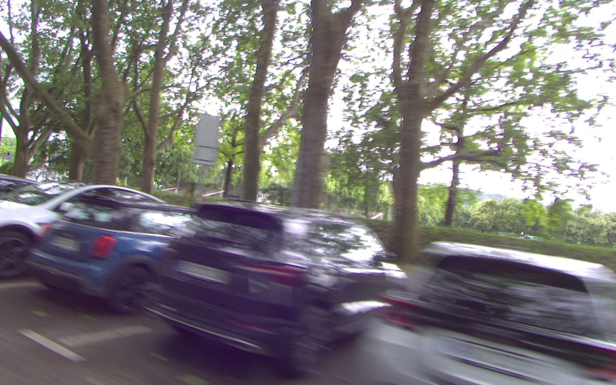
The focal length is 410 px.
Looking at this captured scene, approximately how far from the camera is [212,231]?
3.71 meters

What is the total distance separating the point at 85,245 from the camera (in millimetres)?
4882

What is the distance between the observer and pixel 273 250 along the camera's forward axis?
3528 mm

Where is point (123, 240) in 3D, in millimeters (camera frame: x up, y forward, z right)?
(-564, 4934, -2278)

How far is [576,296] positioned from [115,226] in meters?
4.81

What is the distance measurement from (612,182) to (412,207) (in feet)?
44.9

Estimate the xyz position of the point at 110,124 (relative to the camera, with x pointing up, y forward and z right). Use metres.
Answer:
(1.92, 11.82, -5.76)

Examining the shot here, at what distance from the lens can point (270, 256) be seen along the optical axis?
11.5 ft

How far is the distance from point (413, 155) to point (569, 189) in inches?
553

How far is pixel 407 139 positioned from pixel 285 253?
11.8 meters

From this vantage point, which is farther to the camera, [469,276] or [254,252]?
[254,252]

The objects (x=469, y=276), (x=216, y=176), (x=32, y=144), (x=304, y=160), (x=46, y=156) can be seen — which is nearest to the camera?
(x=469, y=276)

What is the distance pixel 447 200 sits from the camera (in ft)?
85.7

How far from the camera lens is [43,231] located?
5182mm

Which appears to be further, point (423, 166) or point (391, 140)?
point (391, 140)

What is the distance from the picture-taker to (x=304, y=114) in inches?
324

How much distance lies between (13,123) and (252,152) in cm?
2177

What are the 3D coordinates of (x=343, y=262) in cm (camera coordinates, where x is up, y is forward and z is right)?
(-72, 433, 37)

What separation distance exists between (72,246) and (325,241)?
3.22 metres

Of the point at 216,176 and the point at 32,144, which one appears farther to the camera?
the point at 216,176

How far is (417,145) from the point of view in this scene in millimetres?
14396

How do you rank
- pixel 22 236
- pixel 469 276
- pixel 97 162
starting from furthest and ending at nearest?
1. pixel 97 162
2. pixel 22 236
3. pixel 469 276

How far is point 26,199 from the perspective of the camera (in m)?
6.33
